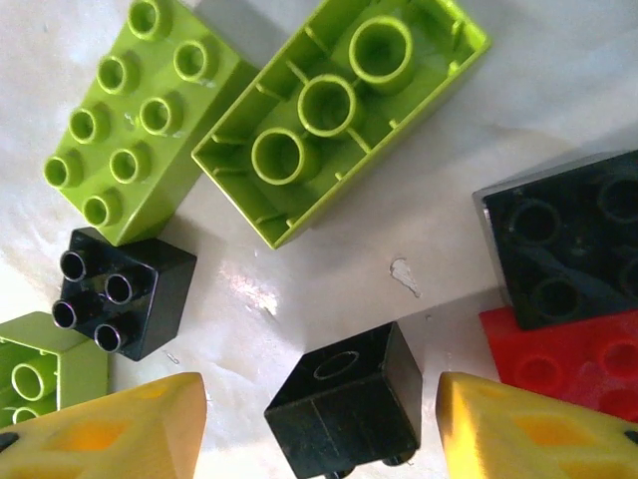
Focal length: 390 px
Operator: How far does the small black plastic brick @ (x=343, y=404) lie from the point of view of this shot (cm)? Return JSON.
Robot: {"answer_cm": 9.1}
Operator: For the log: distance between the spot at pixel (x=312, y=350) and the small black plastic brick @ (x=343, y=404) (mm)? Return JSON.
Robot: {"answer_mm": 32}
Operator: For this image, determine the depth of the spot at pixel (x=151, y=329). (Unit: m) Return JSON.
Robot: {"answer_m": 0.117}
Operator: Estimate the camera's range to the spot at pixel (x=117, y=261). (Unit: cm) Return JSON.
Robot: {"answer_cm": 11.2}
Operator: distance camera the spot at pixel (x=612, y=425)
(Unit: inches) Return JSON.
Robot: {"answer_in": 2.6}
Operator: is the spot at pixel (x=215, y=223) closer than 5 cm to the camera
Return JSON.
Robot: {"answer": false}
